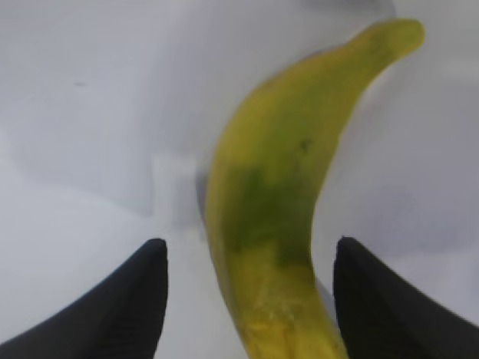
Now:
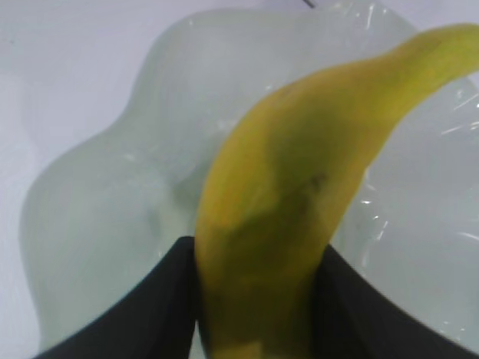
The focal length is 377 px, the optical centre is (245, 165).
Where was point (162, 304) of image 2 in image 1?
on the gripper
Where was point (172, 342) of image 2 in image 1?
on the gripper
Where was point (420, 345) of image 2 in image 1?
on the gripper
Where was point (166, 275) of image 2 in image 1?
on the gripper
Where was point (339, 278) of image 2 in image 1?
on the gripper
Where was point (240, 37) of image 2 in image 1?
out of view
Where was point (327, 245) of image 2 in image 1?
on the gripper
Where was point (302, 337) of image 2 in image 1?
moved
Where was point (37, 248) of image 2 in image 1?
out of view
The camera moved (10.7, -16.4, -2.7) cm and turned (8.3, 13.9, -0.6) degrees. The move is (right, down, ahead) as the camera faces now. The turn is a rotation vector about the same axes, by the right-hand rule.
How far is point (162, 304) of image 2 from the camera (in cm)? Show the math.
Match in image 1: it moves with the camera, so can't triangulate
Estimated depth: about 8.1 cm
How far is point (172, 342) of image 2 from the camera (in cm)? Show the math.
Match in image 1: it moves with the camera, so can't triangulate
Estimated depth: about 8.6 cm
